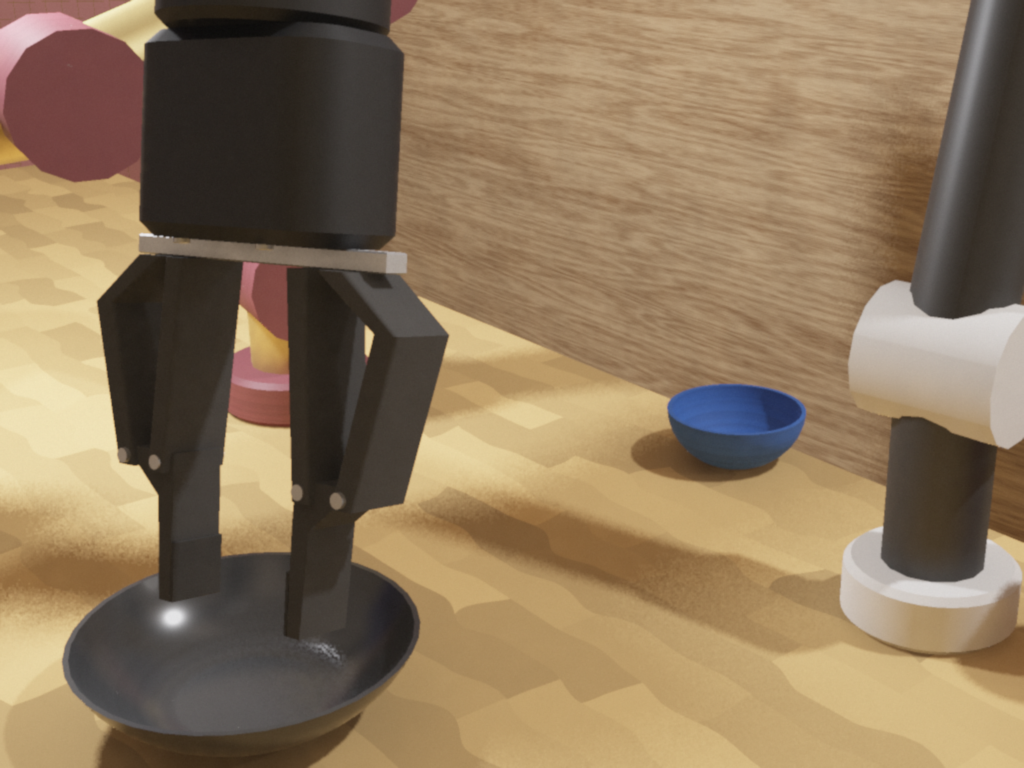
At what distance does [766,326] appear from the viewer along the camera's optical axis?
1544 mm

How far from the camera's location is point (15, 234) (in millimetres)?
1656

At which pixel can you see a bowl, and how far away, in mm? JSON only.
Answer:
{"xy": [236, 660], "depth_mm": 779}

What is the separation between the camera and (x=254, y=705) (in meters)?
0.739

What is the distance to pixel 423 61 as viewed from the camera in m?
1.947

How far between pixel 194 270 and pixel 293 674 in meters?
0.384

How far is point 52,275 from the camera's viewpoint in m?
1.496

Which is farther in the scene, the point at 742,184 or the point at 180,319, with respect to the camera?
the point at 742,184

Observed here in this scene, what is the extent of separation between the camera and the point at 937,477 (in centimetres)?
76.2

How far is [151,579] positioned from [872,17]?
0.887 metres

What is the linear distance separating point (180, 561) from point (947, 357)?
43.7 cm

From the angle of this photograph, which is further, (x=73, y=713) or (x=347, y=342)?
(x=73, y=713)

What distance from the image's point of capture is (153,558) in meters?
0.901

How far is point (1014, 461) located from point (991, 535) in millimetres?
450

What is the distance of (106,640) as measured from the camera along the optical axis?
0.754m

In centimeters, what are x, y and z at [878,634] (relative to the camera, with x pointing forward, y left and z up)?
(78.8, -20.0, -13.7)

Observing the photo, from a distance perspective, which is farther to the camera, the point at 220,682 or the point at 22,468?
the point at 22,468

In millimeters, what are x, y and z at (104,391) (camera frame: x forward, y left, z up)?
(1177, 332, -6)
